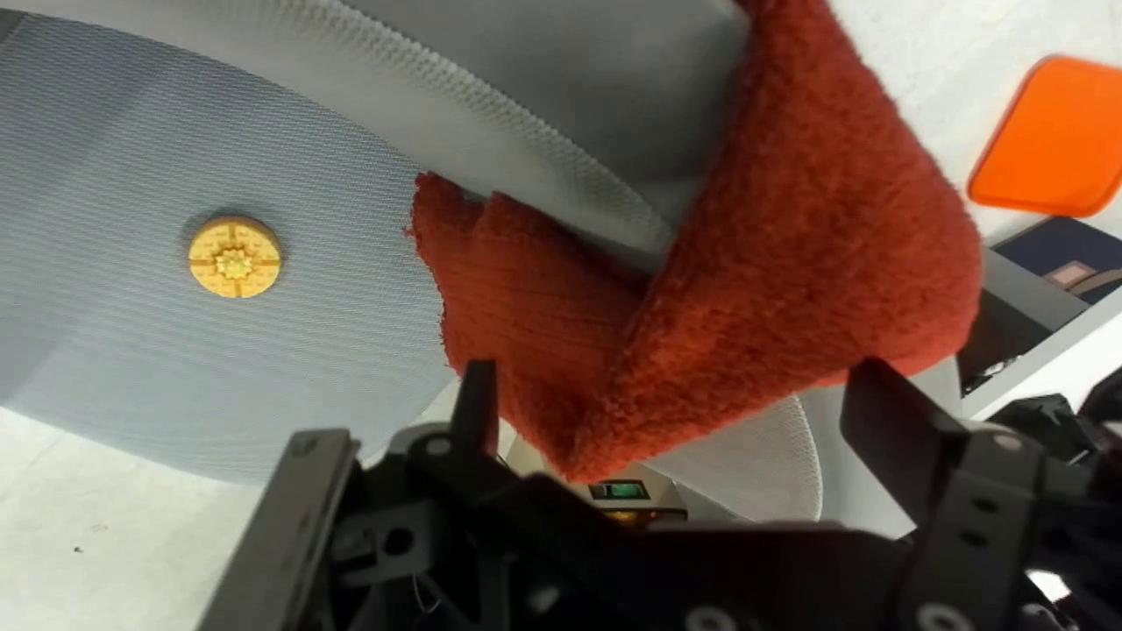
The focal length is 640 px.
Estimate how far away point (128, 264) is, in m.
0.57
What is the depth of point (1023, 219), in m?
1.39
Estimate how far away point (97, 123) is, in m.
0.50
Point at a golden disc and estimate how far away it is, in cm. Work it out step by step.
Location: (234, 257)
Endpoints: (234, 216), (234, 297)
Size in the image = 297 - 216 = 81 px
Actual size ~ 7.7 cm
Distance from the camera = focal length * actual size / size in the image = 640 * 7.7 / 81 = 60.8 cm
